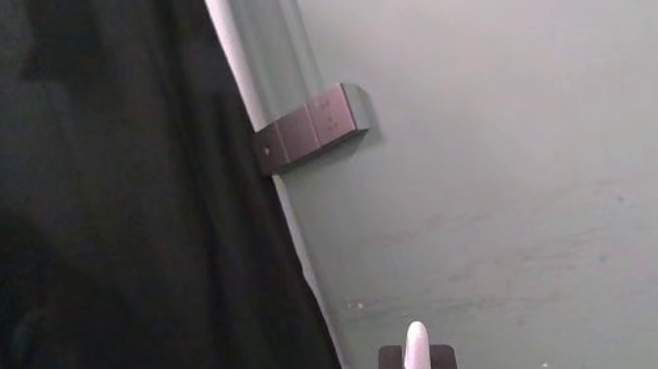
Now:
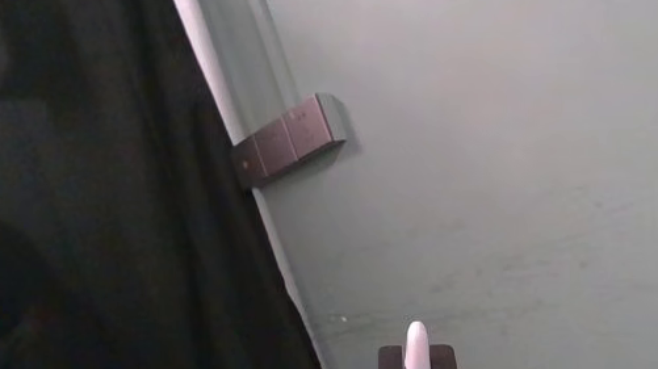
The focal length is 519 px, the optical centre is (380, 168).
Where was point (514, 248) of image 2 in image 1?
[534, 240]
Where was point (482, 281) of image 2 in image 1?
[501, 272]
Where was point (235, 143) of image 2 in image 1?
[257, 130]
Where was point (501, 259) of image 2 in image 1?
[521, 250]
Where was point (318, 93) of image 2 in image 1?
[343, 83]
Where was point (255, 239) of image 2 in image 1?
[274, 225]
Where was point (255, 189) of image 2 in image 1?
[275, 176]
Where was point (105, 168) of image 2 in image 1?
[129, 151]
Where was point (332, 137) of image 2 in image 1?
[356, 125]
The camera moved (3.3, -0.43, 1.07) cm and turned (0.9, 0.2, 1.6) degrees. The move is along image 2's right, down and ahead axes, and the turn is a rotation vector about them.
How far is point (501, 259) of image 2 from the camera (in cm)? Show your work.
Same point in image 1: (521, 250)
Lens distortion: small
With the camera's turn undone = (521, 250) rotated by (-0.9, -0.2, -1.6) degrees = (522, 254)
Shift in x = 522 - 501 = 21 px
Pixels from centre = 522 - 380 = 142 px
Depth = (focal length · move right - pixels from centre · move ahead) / shift = (519 · 3.3 - 142 · 1.07) / 21 = (1712.7 - 151.94) / 21 = 1560.76 / 21 = 74.3 cm
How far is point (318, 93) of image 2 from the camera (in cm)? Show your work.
Same point in image 1: (343, 83)
Lens distortion: small
With the camera's turn undone = (343, 83) rotated by (-0.9, -0.2, -1.6) degrees = (339, 92)
Shift in x = 339 - 318 = 21 px
Pixels from centre = 339 - 380 = -41 px
Depth = (focal length · move right - pixels from centre · move ahead) / shift = (519 · 3.3 - (-41) · 1.07) / 21 = (1712.7 - (-43.87)) / 21 = 1756.57 / 21 = 83.6 cm
